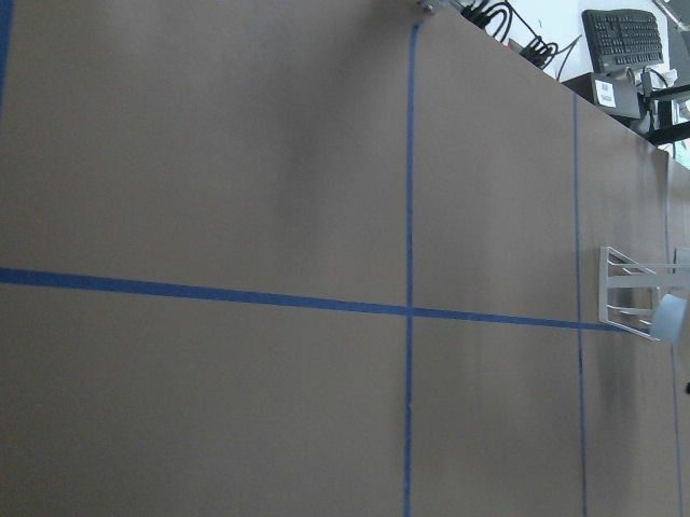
Operator: Camera distance of pixel (607, 278)? Give it in centimetres.
Robot: 77.4
Operator: How far does the camera sit from pixel (303, 249)? Give it in centimetres.
Robot: 46.8
Operator: Distance between pixel (406, 465) and pixel (607, 278) please
Give it in centimetres.
Robot: 47.0
Operator: Depth reading at pixel (340, 225)? Give it in centimetres.
Robot: 49.7
Operator: How much extra depth does pixel (406, 465) have over pixel (224, 185)? Give it in centimetres.
Robot: 7.6
Operator: Depth-wise, which is further back, pixel (322, 409) or pixel (581, 287)?
Robot: pixel (581, 287)
